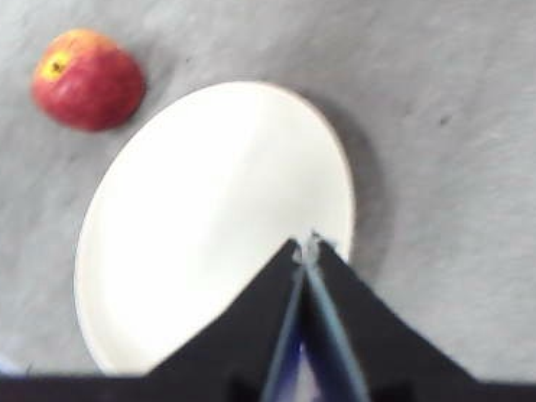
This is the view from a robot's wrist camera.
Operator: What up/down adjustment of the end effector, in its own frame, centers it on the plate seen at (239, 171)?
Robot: down by 11.3 cm
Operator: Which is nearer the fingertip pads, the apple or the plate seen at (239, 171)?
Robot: the plate
